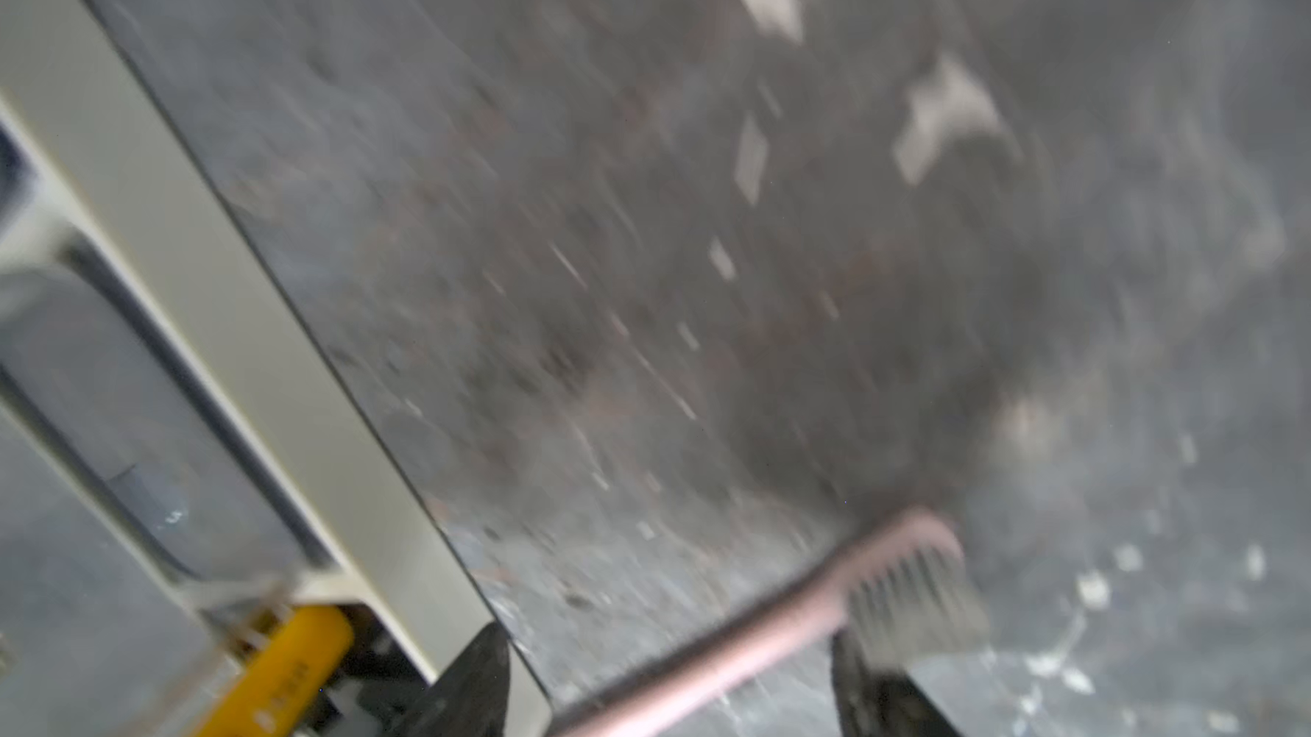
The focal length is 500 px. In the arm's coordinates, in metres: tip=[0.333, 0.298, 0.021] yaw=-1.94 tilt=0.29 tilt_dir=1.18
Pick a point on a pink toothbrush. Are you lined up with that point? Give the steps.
Pink toothbrush: pixel (734, 655)
Going straight down, the gripper lands at: (697, 599)
Gap right in the picture ≈ 0.009 m
Gap up in the picture ≈ -0.014 m
Picture right, in the arm's axes = (cos(yaw), sin(yaw)) = (cos(-1.94), sin(-1.94)) = (-0.361, -0.933)
Picture up, in the arm's axes = (-sin(yaw), cos(yaw)) = (0.933, -0.361)
Move = gap right × picture right + gap up × picture up = 0.009 × (-0.361, -0.933) + (-0.014) × (0.933, -0.361) = (-0.016, -0.003) m
Target = tip + move = (0.333, 0.298) + (-0.016, -0.003) = (0.317, 0.295) m
Length of the move = √((-0.016)² + (-0.003)²) = 0.016 m
Lined up (within 0.02 m)? 0.016 < 0.02, so yes
